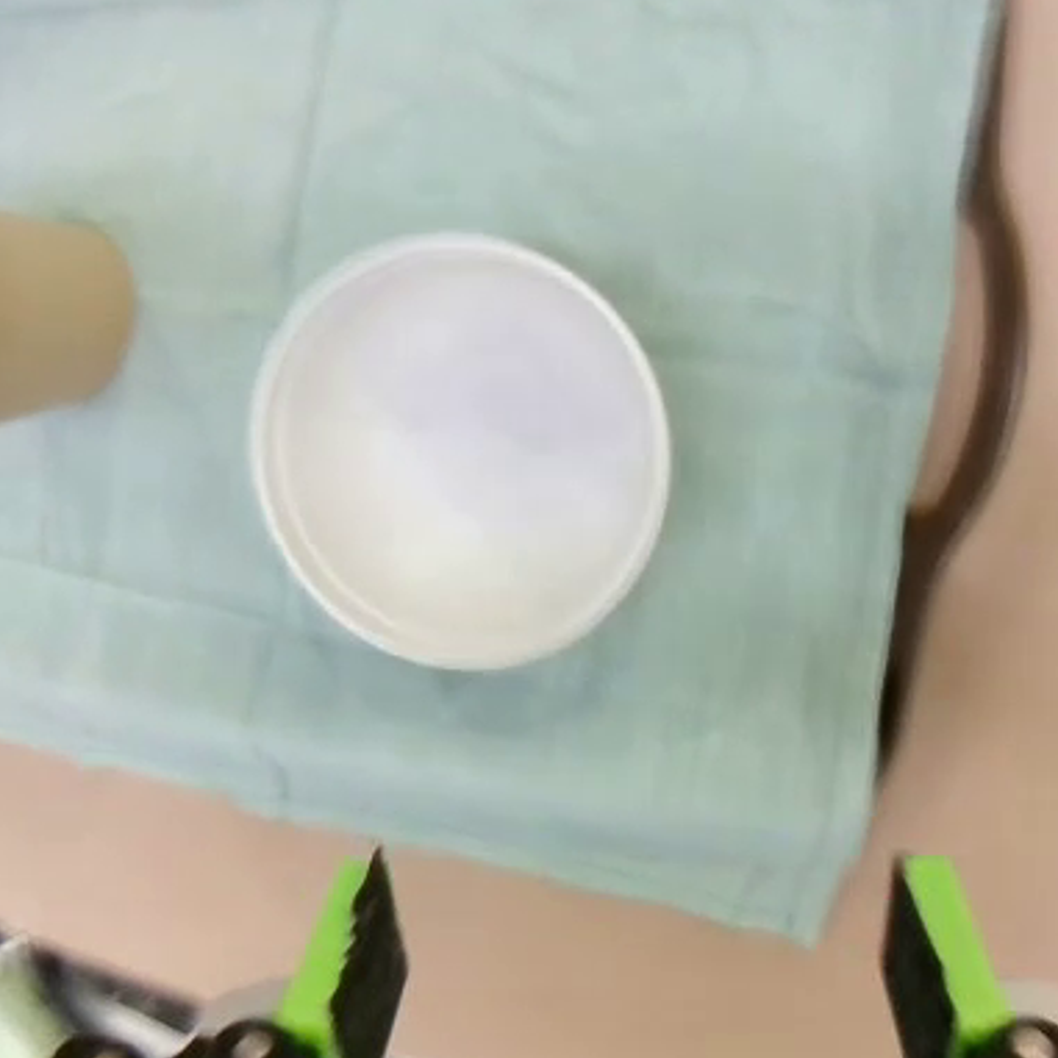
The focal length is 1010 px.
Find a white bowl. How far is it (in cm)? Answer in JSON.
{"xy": [459, 415], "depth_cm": 29.9}
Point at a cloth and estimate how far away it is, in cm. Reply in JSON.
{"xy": [717, 115], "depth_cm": 26.9}
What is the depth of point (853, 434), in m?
0.29
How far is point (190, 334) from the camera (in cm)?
31.5
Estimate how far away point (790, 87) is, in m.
0.26
